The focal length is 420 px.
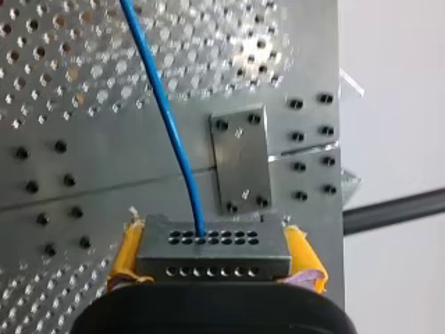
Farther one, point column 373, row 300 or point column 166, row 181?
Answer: point column 373, row 300
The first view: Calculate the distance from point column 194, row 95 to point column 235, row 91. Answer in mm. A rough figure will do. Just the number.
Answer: 38
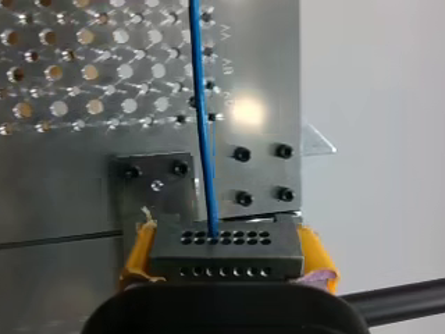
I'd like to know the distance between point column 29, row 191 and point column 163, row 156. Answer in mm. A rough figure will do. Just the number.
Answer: 81
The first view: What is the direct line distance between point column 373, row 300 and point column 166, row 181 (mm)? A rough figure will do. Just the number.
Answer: 306
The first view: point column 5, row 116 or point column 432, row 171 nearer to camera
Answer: point column 5, row 116
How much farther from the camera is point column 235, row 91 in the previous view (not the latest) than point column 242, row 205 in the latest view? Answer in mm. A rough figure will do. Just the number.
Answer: 92
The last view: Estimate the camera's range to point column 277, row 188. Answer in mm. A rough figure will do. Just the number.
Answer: 286
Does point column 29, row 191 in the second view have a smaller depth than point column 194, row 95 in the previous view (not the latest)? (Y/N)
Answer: Y.
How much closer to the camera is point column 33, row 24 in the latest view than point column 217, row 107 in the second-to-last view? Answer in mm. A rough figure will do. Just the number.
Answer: 137
